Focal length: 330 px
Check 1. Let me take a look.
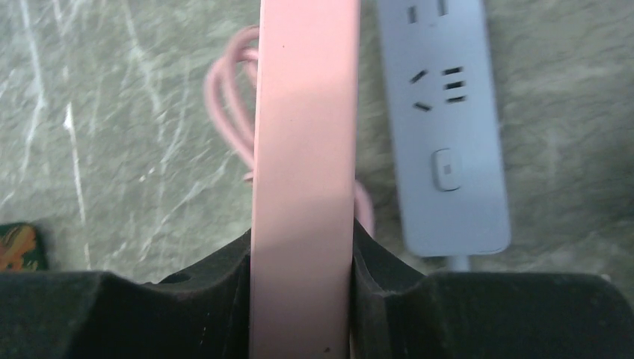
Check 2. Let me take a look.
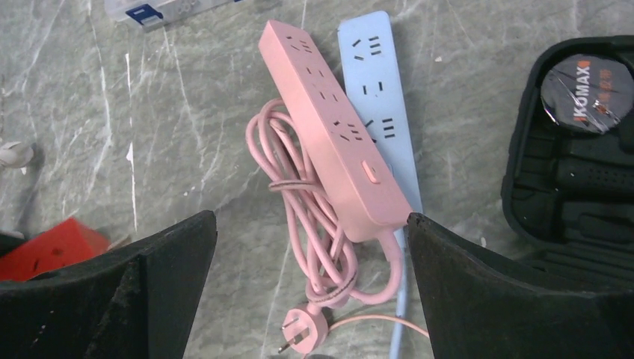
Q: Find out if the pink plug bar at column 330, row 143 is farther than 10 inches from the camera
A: no
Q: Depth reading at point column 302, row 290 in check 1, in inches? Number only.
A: 3.6
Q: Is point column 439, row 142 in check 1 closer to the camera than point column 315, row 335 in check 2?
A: yes
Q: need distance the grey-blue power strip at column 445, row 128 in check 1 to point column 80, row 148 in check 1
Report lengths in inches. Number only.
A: 10.8
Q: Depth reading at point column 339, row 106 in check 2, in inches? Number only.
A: 9.6
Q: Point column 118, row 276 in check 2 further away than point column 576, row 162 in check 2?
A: no
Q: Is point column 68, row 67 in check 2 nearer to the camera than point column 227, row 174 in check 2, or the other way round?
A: point column 227, row 174 in check 2
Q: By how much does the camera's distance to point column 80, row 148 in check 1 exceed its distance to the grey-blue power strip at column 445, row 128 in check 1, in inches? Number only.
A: 4.6
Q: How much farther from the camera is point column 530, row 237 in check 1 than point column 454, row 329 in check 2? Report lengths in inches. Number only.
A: 2.4
